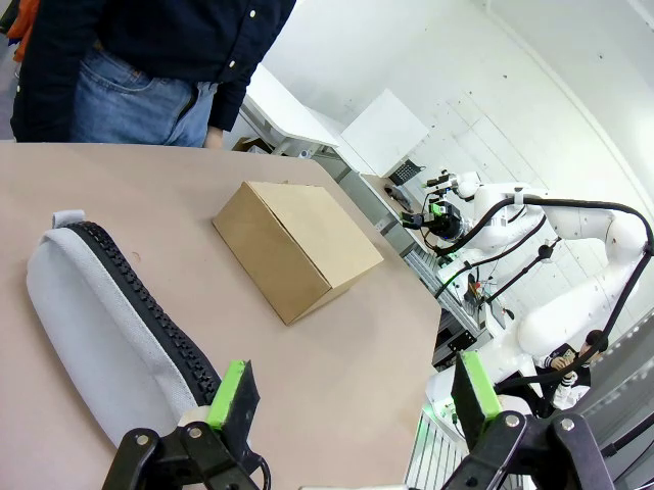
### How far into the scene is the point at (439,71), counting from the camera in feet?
9.7 feet, roughly.

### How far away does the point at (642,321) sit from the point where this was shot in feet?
Estimated at 9.1 feet.

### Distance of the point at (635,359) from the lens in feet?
About 8.3 feet from the camera.

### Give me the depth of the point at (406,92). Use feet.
Roughly 10.1 feet from the viewpoint.

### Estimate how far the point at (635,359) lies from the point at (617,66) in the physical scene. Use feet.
Around 8.5 feet.

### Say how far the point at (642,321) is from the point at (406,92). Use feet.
Estimated: 11.0 feet.

